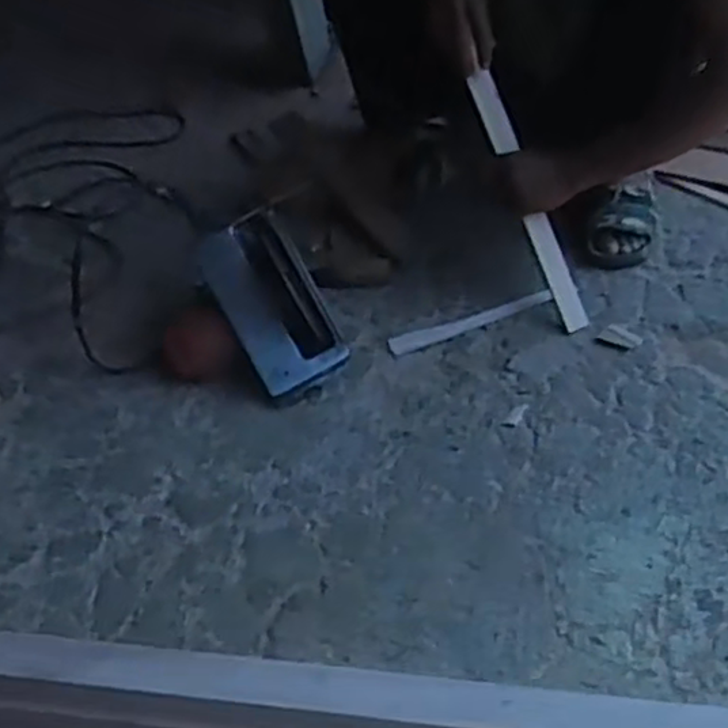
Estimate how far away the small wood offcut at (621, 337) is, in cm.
128.4
